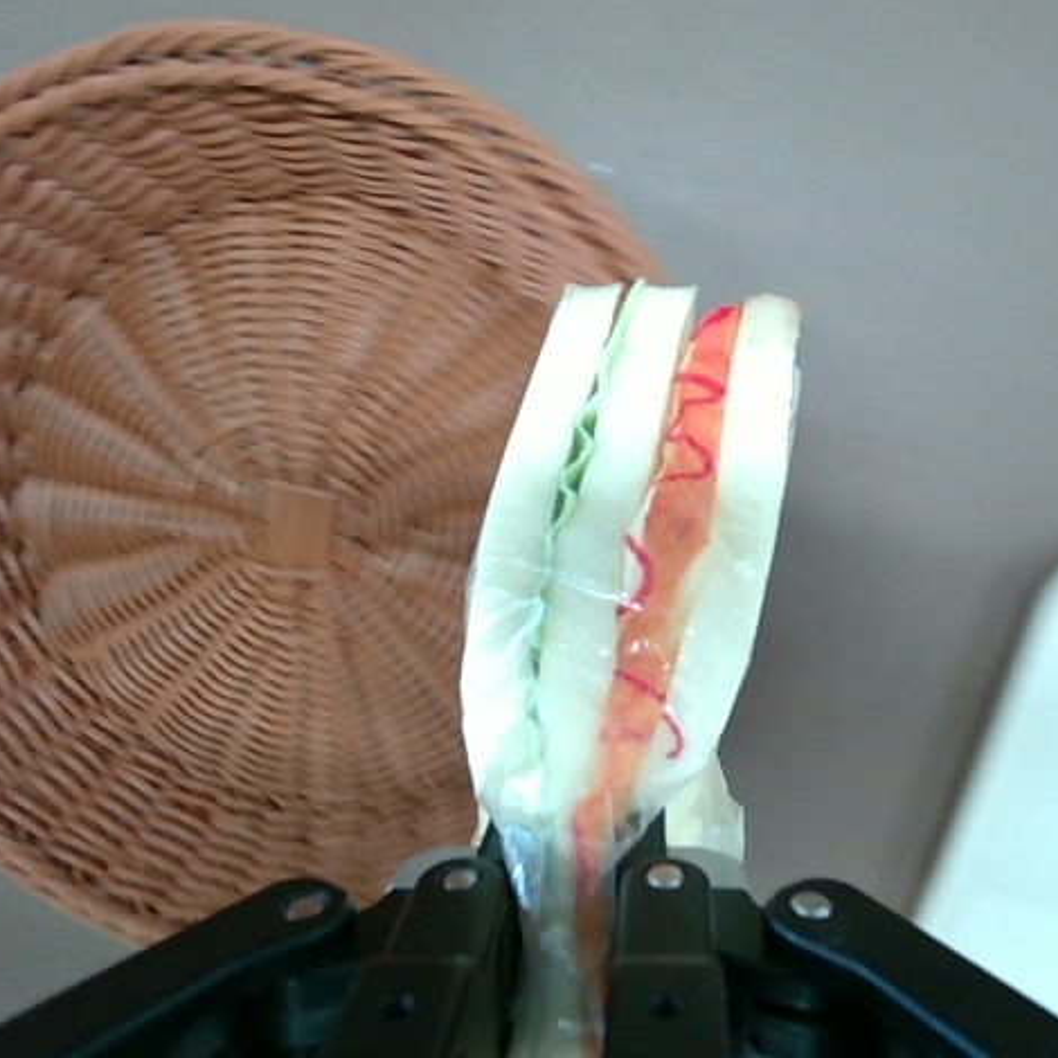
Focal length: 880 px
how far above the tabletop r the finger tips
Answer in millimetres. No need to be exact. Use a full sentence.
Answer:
The fingertips are 154 mm off the tabletop.
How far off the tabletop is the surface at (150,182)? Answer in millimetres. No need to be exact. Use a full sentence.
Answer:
Relative to the tabletop, the height of the surface at (150,182) is 26 mm.
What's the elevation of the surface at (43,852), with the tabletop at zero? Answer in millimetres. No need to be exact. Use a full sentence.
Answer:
Relative to the tabletop, the height of the surface at (43,852) is 47 mm.
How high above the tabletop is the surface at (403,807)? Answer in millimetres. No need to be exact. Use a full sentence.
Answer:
Relative to the tabletop, the height of the surface at (403,807) is 16 mm.
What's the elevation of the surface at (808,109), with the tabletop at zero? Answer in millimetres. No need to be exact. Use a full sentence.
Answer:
The surface at (808,109) is 0 mm above the tabletop.
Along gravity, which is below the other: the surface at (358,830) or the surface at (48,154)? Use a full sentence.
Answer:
Of the surface at (358,830) and the surface at (48,154), the surface at (358,830) is lower.
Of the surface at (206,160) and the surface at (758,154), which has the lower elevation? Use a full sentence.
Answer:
The one that's lower is the surface at (758,154).
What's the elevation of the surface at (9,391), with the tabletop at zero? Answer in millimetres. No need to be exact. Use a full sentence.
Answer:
Measured up from the tabletop, the surface at (9,391) is at 16 mm.
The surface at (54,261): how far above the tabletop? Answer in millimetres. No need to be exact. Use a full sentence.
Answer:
Measured up from the tabletop, the surface at (54,261) is at 21 mm.
